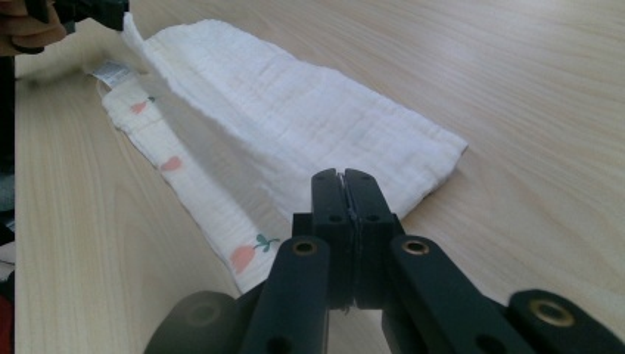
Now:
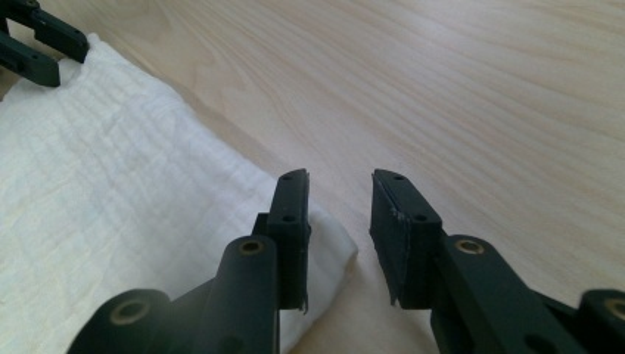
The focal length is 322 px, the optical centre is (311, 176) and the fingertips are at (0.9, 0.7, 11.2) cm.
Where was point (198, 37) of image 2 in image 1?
[296, 36]
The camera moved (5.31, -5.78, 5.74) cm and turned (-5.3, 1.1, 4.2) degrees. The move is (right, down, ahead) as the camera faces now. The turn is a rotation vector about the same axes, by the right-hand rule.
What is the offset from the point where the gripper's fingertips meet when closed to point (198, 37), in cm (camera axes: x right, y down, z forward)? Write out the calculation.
Match in image 1: (296, 36)
Lens distortion: small
Without the rotation = (296, 36) rotated by (5.3, -1.1, -4.2) degrees = (277, 1)
Disparity in x = 277 - 198 = 79 px
Pixels from centre = 277 - 311 = -34 px
Depth = (focal length * move right - pixels from centre * move ahead) / disparity = (322 * 5.31 - (-34) * 5.74) / 79 = (1709.82 - (-195.16)) / 79 = 1904.98 / 79 = 24.1 cm
Right of the camera ~ -8.6 cm
Down from the camera ~ -10.5 cm
Offset = (right, down, depth) - fingertips = (-8.6, -10.5, 24.1) - (0.9, 0.7, 11.2) = (-9.5, -11.2, 12.9) cm
If I closed now, would that point be between the fingertips? no
